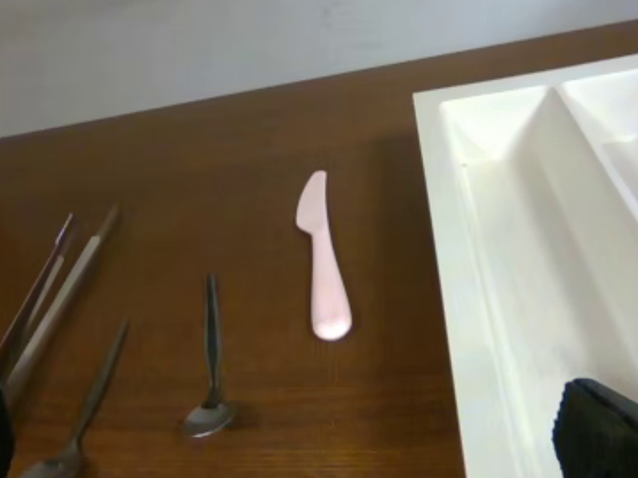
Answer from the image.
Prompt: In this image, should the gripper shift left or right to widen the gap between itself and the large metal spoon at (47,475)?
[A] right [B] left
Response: A

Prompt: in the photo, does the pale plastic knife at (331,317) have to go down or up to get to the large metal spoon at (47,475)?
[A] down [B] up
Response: A

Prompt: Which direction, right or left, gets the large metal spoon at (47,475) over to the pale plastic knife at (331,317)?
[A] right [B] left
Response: A

